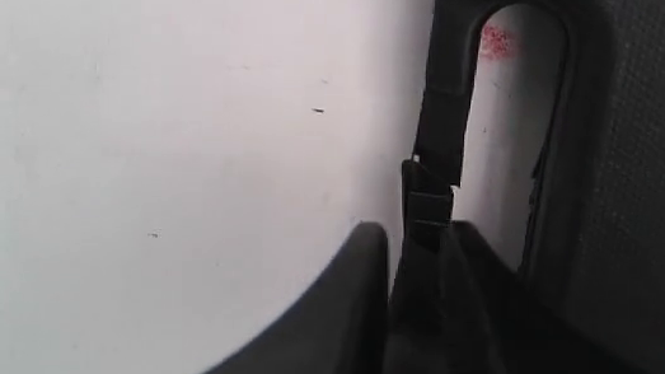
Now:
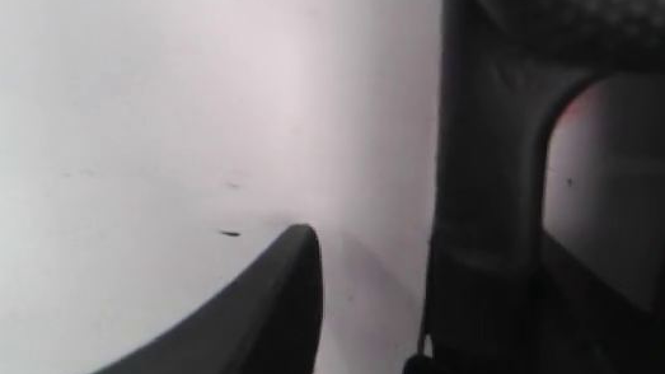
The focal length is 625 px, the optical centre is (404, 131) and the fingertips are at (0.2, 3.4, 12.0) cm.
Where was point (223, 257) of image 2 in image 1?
[312, 126]
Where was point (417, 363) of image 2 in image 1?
[410, 162]
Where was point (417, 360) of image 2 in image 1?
[410, 162]
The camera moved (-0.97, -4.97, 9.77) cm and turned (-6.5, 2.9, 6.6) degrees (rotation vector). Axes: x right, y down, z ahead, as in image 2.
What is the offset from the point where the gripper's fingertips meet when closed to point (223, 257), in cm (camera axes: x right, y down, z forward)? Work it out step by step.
Match in image 1: (312, 126)
Lens distortion: small
Without the rotation = (312, 126) rotated by (6.5, -2.9, -6.6) degrees = (275, 67)
Shift in y = 67 - 257 = -190 px
Pixels from centre = 67 - 131 = -64 px
Depth = (focal length · move down - pixels from centre · move ahead) / shift = (625 · (-4.97) - (-64) · 9.77) / (-190) = (-3106.25 - (-625.28)) / (-190) = -2480.97 / (-190) = 13.1 cm
Right of the camera = (x - centre x) · depth / focal length = (223 - 404) · 13.1 / 625 = -3.8 cm
Down from the camera = (y - centre y) · depth / focal length = (257 - 131) · 13.1 / 625 = 2.6 cm
Offset = (right, down, depth) - fingertips = (-3.8, 2.6, 13.1) - (0.2, 3.4, 12.0) = (-4.0, -0.8, 1.1) cm
Between the fingers? maybe
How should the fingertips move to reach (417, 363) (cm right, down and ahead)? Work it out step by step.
Match in image 1: (410, 162)
Lens distortion: small
Without the rotation = (410, 162) rotated by (6.5, -2.9, -6.6) degrees = (378, 92)
Shift in y = 92 - 363 = -271 px
Pixels from centre = 92 - 131 = -39 px
Depth = (focal length · move down - pixels from centre · move ahead) / shift = (625 · (-4.97) - (-39) · 9.77) / (-271) = (-3106.25 - (-381.03)) / (-271) = -2725.22 / (-271) = 10.1 cm
Right of the camera = (x - centre x) · depth / focal length = (417 - 404) · 10.1 / 625 = 0.2 cm
Down from the camera = (y - centre y) · depth / focal length = (363 - 131) · 10.1 / 625 = 3.7 cm
Offset = (right, down, depth) - fingertips = (0.2, 3.7, 10.1) - (0.2, 3.4, 12.0) = (0.0, 0.3, -1.9) cm
Between the fingers? yes
